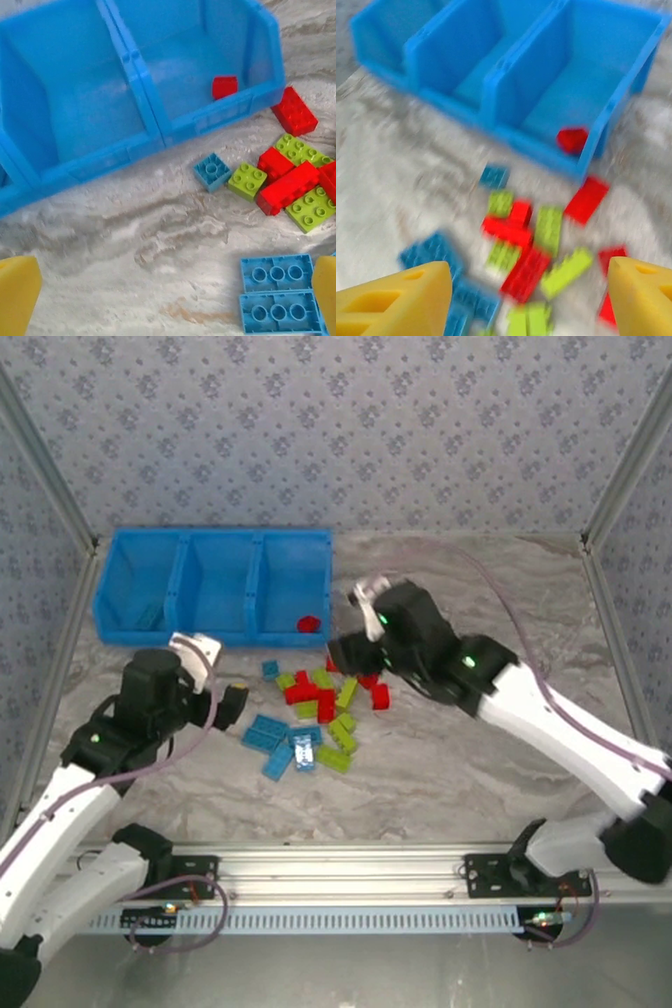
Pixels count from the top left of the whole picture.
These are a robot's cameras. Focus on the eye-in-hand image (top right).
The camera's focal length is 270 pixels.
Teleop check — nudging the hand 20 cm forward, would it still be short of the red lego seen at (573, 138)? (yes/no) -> Yes
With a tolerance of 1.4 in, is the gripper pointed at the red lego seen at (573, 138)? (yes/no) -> No
